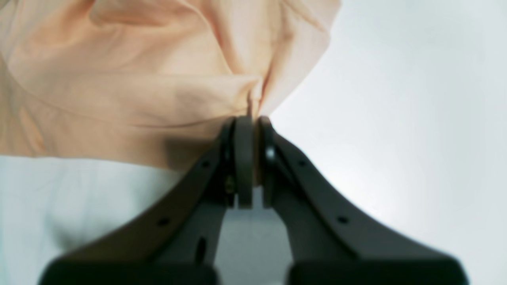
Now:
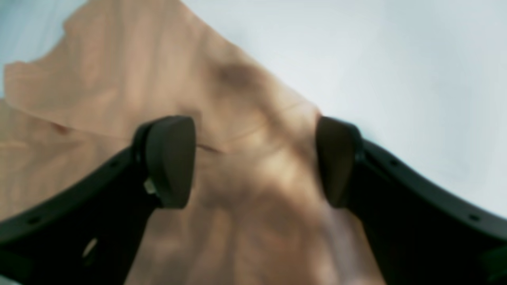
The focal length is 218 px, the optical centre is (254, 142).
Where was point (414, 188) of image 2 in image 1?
on the gripper
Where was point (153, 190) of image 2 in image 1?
on the gripper
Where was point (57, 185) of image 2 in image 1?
out of view
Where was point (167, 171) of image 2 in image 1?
on the gripper
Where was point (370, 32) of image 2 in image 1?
out of view
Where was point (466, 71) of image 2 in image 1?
out of view
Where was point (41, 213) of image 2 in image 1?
on the gripper
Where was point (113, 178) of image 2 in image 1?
on the gripper
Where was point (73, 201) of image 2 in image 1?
on the gripper
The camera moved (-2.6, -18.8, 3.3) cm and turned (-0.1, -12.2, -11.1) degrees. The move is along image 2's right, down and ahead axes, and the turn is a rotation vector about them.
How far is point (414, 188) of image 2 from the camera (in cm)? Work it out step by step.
In image 1: it moves with the camera, so can't triangulate
Estimated depth ≈ 5.9 cm
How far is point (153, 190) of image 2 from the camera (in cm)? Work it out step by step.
In image 1: it moves with the camera, so can't triangulate
Estimated depth ≈ 8.1 cm
